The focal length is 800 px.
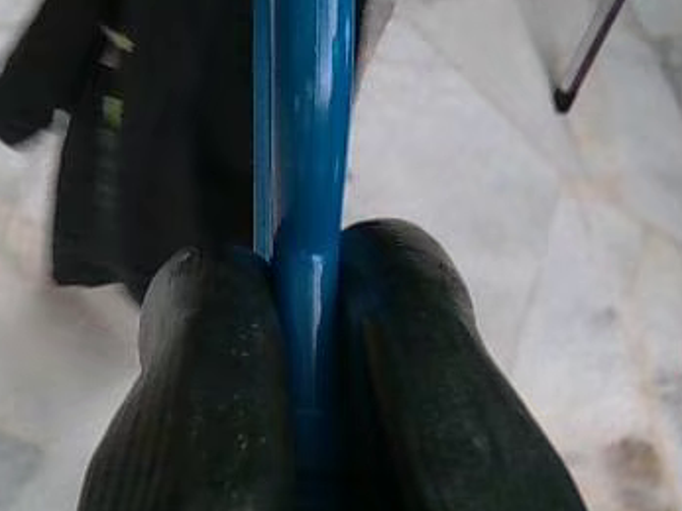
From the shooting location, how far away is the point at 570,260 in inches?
45.44

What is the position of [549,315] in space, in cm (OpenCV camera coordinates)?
(27.2, 7.9, 110.5)

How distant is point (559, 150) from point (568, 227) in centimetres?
12.0

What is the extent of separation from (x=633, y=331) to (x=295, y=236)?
3.829 feet

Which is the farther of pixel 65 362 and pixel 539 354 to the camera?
pixel 539 354

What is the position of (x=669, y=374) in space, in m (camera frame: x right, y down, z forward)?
(0.451, 0.165, 1.178)

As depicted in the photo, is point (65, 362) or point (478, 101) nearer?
point (65, 362)

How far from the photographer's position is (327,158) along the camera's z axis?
0.083 meters

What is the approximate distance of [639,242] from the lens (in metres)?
1.231

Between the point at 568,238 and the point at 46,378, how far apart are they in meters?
0.743

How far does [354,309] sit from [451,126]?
1069 millimetres

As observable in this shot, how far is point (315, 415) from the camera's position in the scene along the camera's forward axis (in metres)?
0.077

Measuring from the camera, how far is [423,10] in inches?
45.83

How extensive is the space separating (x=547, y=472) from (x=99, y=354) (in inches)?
30.43

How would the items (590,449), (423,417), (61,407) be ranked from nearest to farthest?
1. (423,417)
2. (61,407)
3. (590,449)

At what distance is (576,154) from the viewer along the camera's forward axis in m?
1.226

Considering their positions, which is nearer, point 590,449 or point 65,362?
point 65,362

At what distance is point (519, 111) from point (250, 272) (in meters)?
1.163

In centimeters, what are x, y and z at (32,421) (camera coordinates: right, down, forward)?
(-29.5, 16.0, 73.9)

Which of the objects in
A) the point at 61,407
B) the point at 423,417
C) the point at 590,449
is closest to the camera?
the point at 423,417

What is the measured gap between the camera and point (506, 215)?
1121 mm

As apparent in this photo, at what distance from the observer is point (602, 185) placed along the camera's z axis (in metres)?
1.231

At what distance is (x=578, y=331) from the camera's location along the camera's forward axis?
3.678ft
